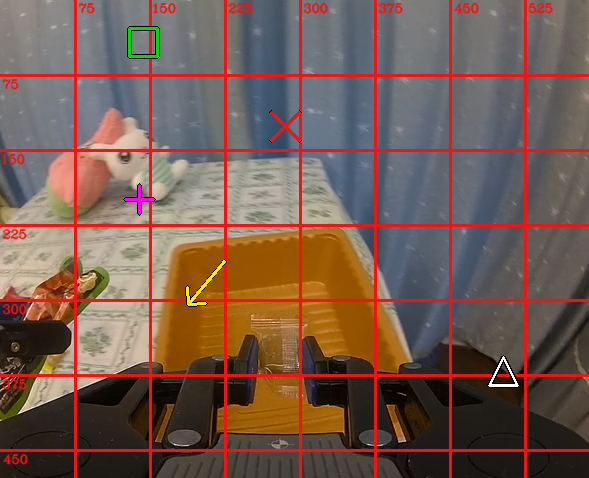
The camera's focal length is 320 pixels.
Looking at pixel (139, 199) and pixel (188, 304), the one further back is pixel (139, 199).
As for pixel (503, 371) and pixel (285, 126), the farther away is pixel (503, 371).
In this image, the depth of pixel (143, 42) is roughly 70.5 cm.
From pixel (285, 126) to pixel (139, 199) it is 41.9 cm.
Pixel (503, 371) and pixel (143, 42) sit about 171.3 cm from each other.
